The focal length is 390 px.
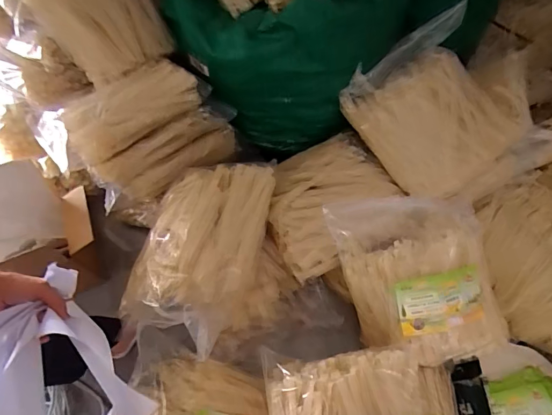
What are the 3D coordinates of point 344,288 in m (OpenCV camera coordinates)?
(0.191, 0.227, 1.081)

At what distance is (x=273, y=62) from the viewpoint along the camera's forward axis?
3.085 ft

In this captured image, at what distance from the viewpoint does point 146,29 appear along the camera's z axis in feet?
3.449

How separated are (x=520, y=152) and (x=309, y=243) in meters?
0.652

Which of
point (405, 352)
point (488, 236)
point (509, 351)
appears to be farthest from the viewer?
point (488, 236)

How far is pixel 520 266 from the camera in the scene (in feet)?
3.471

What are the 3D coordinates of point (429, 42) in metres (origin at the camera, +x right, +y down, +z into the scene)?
(0.397, -0.426, 1.002)

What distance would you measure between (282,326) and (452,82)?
761 millimetres

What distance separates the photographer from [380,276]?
94.2 cm

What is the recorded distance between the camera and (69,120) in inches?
39.32

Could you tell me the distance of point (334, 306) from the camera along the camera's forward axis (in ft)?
3.506

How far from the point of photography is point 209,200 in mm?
1001

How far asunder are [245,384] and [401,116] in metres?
0.769

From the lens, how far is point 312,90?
3.238 ft

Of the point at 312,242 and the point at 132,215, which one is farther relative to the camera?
the point at 132,215

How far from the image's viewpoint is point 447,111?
939mm

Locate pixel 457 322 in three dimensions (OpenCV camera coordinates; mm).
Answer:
(432, 274, 926)

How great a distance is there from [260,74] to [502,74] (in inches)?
28.45

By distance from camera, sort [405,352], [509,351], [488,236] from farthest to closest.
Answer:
1. [488,236]
2. [509,351]
3. [405,352]

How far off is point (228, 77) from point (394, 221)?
57.3 cm

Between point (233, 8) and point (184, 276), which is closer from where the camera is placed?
point (184, 276)

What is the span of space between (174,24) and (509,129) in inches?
36.31

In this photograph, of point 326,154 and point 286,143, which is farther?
point 286,143
